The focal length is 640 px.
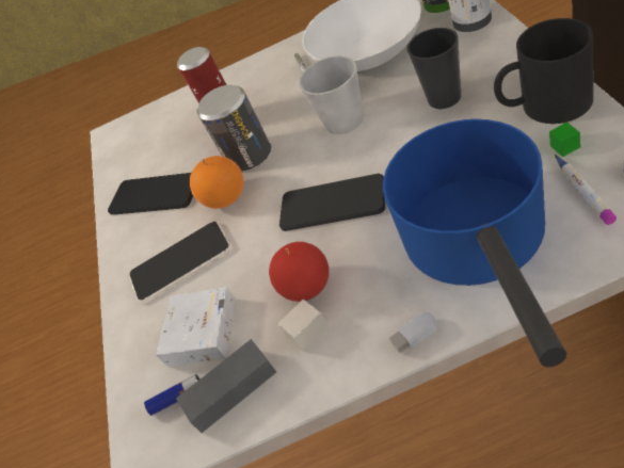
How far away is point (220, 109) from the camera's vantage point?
88.8 centimetres

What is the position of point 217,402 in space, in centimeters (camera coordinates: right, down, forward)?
(-10.1, 17.9, 68.2)

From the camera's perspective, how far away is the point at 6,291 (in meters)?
2.483

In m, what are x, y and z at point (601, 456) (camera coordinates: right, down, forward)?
(0.645, 0.497, 1.411)

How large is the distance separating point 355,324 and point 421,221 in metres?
0.157

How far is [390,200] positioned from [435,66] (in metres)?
0.231

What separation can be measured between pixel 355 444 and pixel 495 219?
3.416 feet

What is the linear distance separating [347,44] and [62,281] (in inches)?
68.11

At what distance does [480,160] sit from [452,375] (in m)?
1.005

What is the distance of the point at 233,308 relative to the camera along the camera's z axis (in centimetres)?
79.1

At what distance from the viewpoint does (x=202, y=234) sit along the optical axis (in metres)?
0.890

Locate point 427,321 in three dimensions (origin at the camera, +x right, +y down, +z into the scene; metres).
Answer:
(0.122, 0.092, 0.672)

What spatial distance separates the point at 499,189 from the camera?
771 mm

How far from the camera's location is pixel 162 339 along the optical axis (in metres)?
0.762

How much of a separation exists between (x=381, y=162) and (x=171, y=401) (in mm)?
412

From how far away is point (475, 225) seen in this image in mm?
748

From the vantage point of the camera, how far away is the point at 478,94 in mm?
901

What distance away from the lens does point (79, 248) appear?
250.6 cm
